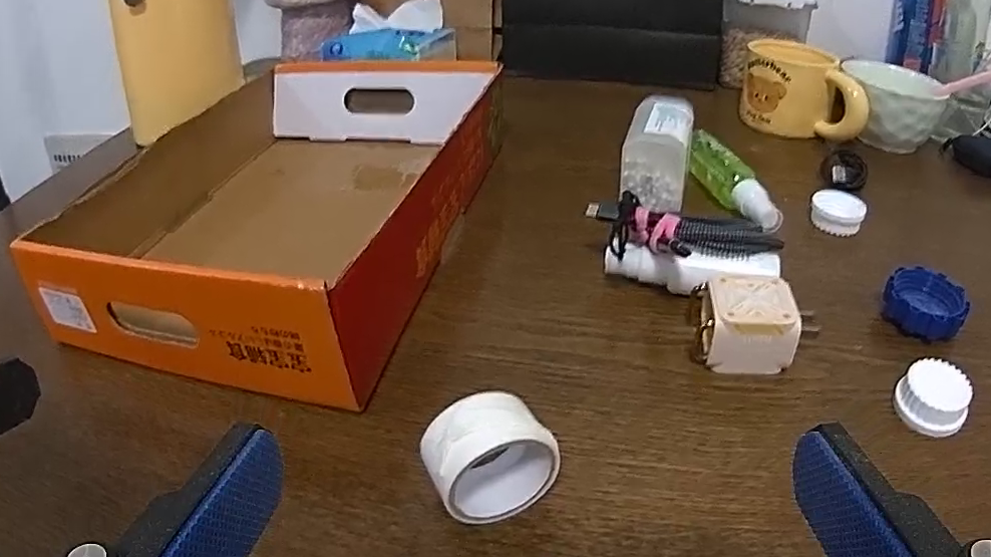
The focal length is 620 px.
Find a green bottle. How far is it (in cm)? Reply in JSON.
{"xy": [718, 168], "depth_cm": 42.8}
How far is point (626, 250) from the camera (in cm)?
32.9
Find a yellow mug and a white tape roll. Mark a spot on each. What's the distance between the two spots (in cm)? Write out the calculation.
Yellow mug: at (790, 95), depth ≈ 52.3 cm
White tape roll: at (484, 485), depth ≈ 21.4 cm
Offset in the image plane ≈ 33.8 cm
Depth offset = 52.3 - 21.4 = 30.9 cm
Straight-line distance = sqrt(offset in the image plane^2 + depth offset^2) = sqrt(33.8^2 + 30.9^2) = 45.8 cm
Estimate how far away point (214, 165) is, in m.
0.442
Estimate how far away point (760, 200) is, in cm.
38.2
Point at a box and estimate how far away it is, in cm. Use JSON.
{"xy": [261, 249], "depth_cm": 37.4}
